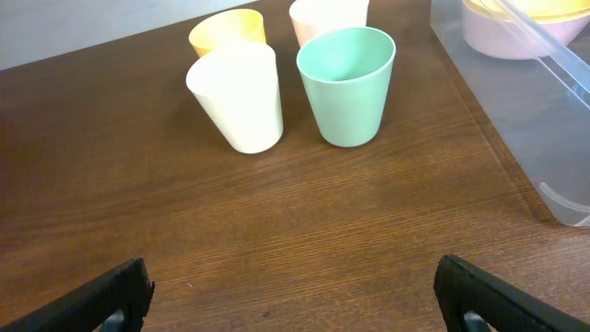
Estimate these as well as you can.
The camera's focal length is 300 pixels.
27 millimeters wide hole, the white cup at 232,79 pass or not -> no
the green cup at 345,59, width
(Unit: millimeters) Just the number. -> 64
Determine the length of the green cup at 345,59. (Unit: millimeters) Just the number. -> 99
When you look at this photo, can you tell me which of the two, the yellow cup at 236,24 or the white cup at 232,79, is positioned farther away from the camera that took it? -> yellow cup
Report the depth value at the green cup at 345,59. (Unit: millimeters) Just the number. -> 272
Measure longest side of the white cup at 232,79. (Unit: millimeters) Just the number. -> 97
